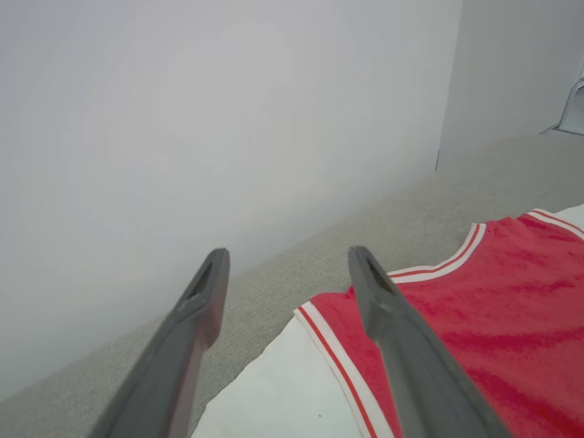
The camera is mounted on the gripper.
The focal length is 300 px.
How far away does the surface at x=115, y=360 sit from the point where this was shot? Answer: ~11.4 inches
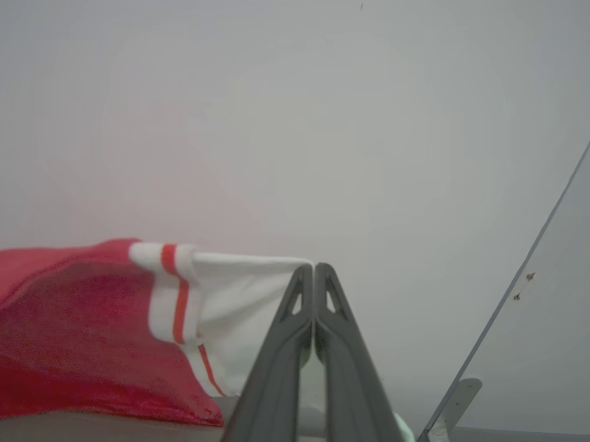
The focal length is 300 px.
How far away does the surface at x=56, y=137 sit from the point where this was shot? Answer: ~10.7 inches
